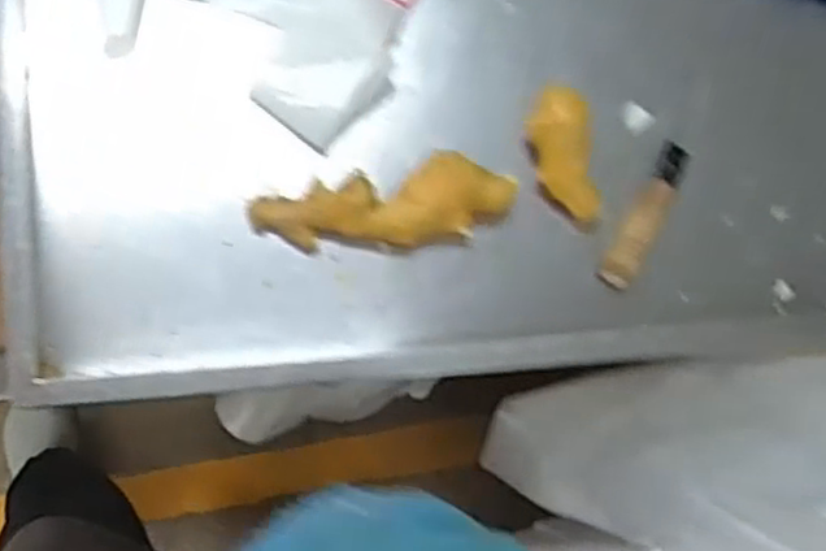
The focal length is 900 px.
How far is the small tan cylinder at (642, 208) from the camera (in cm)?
63.5
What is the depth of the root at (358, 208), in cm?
62.9
